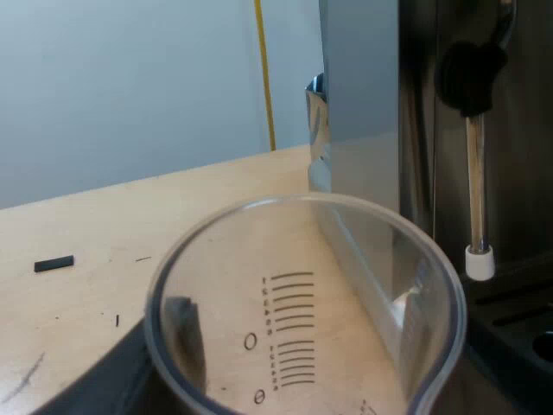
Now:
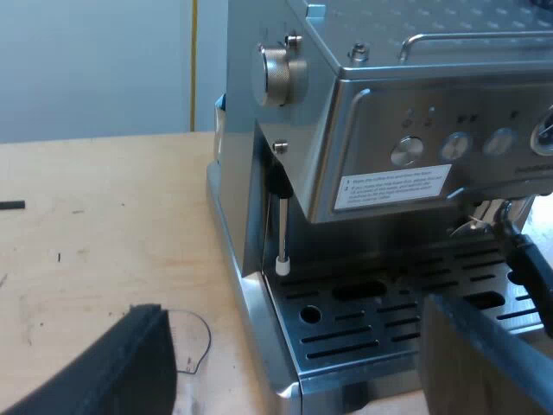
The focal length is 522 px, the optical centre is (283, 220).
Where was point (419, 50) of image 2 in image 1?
out of view
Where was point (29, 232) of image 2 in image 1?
[78, 293]
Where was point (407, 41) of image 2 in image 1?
out of view
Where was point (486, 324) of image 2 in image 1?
on the gripper
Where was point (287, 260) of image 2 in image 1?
[488, 250]
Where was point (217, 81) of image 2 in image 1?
[296, 123]
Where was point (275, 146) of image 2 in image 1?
out of view
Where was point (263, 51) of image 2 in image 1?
out of view
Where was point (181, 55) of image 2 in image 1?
[253, 99]
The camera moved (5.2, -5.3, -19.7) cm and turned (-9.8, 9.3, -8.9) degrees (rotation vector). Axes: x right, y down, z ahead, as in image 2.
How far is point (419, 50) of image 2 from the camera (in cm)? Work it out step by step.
Match in image 1: out of view, so can't triangulate
Depth ≈ 26.0 cm
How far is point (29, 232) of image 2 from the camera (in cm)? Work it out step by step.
Match in image 1: (78, 293)
Lens distortion: small
Corrected for the turn = (78, 293) rotated by (9.8, -9.3, 8.9) degrees = (-29, 164)
Shift in y = 164 - 232 = -68 px
Pixels from centre = 164 - 220 = -56 px
Depth = (focal length * move down - pixels from centre * move ahead) / shift = (522 * (-5.3) - (-56) * (-19.7)) / (-68) = (-2766.6 - 1103.2) / (-68) = -3869.8 / (-68) = 56.9 cm
